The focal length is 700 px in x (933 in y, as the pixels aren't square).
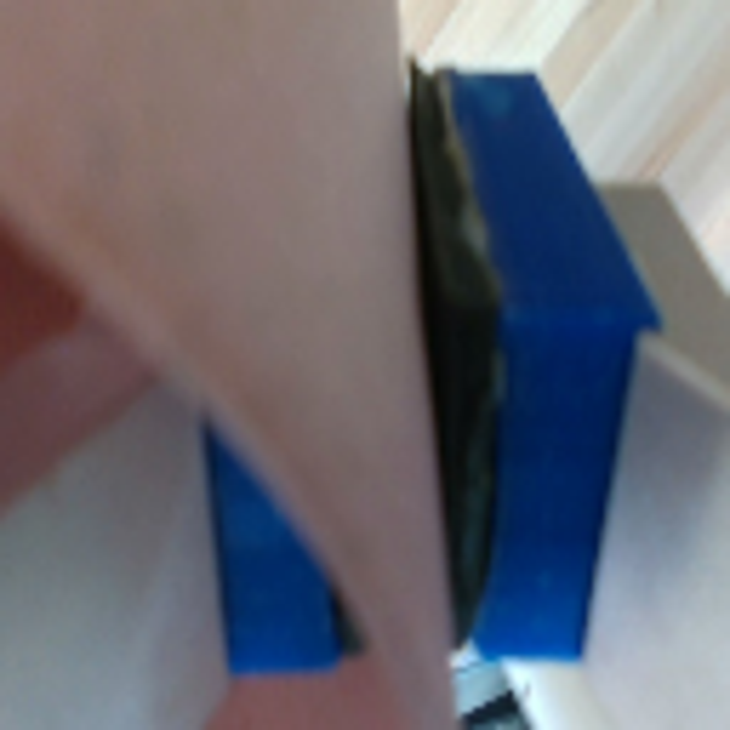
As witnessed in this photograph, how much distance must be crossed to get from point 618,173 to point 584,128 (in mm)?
46

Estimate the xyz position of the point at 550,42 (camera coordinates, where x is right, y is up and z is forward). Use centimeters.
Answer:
(12.7, 16.5, 48.8)

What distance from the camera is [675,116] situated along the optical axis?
54.2 centimetres

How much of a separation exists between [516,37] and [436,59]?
58mm

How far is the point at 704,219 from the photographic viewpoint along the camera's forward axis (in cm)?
58.7

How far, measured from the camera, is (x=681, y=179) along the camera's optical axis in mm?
566

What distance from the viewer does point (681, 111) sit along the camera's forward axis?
21.36 inches

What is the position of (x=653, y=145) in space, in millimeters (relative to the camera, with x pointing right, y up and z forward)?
(220, 125, 546)

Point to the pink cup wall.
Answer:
(242, 316)

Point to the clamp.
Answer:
(384, 430)

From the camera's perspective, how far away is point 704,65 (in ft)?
1.75

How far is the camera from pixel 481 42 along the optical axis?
1.551ft

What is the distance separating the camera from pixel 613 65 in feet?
1.67

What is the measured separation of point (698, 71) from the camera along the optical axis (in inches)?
21.04
